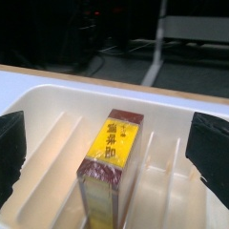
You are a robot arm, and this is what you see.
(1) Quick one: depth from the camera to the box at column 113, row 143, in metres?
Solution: 0.124 m.
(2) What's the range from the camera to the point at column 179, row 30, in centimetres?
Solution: 156.9 cm.
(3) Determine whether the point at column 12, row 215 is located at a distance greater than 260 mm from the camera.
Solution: No.
